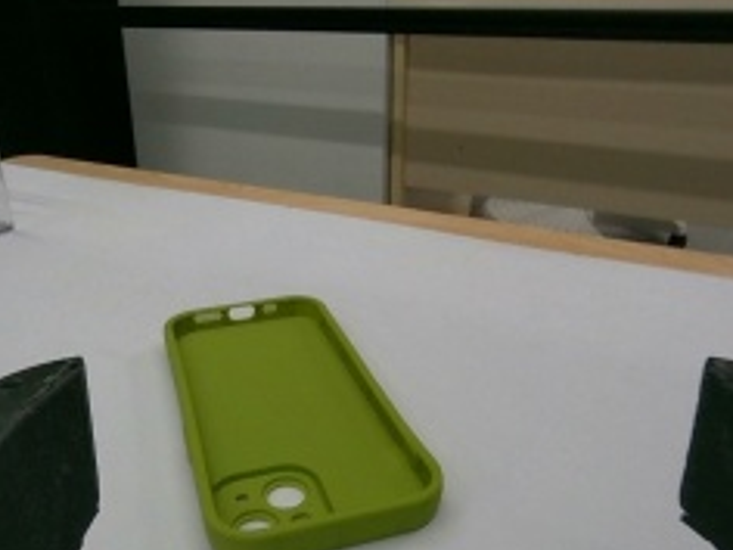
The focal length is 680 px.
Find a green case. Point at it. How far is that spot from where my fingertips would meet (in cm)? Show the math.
Where the fingertips would meet: pixel (381, 384), depth ≈ 11.2 cm
Green case: pixel (293, 424), depth ≈ 25.9 cm
Forward = object depth - fingertip depth = 25.9 - 11.2 = 14.7 cm
Right of the fingertips ≈ -2.2 cm
Down from the fingertips ≈ 2.4 cm
Total distance = sqrt(forward^2 + right^2 + down^2) = sqrt(14.7^2 + (-2.2)^2 + 2.4^2) = 15.1 cm
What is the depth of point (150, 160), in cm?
189.7
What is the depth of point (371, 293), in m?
0.36
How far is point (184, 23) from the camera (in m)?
1.31
